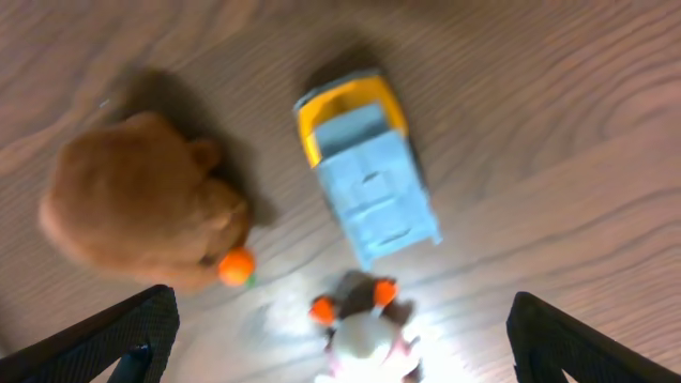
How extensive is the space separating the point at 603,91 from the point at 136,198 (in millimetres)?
291

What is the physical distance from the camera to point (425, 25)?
222mm

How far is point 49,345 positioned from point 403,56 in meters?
0.222

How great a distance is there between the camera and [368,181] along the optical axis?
171 millimetres

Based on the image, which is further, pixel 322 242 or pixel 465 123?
pixel 322 242

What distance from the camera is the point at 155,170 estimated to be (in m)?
0.194

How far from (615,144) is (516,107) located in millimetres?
72

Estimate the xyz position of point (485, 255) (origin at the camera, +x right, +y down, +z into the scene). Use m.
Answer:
(0.105, 0.046, 0.253)

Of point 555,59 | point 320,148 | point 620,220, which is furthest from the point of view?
point 620,220

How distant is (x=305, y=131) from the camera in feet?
0.656

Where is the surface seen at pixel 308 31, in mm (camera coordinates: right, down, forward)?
(-21, -105, 226)

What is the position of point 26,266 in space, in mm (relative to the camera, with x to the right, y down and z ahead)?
(-251, 60, 273)

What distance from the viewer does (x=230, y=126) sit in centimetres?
24.2

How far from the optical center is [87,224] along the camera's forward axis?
174 mm

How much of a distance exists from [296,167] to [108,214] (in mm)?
116

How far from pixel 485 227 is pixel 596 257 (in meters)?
0.083

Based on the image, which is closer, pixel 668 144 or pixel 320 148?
pixel 320 148

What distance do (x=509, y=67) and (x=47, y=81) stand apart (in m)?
0.316

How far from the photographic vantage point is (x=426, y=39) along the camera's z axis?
22.3 cm

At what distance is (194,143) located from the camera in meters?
0.236

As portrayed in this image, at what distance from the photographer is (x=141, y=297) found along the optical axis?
8.1 centimetres

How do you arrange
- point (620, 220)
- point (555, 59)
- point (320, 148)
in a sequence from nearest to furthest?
point (320, 148) < point (555, 59) < point (620, 220)
